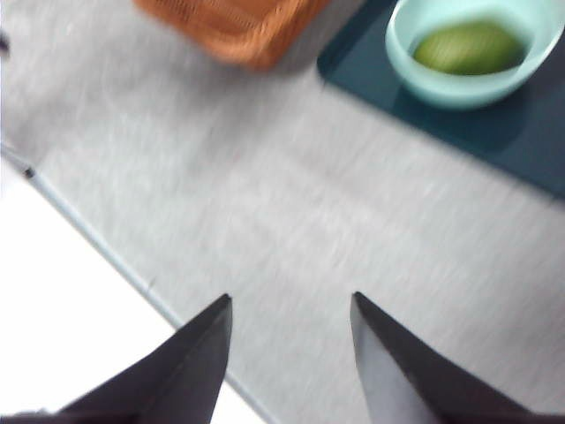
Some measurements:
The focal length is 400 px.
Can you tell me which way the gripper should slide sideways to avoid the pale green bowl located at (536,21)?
Left.
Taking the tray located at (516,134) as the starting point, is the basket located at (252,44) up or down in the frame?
Up.
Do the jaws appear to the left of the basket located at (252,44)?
Nope.
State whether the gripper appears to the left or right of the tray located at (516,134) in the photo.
Left.
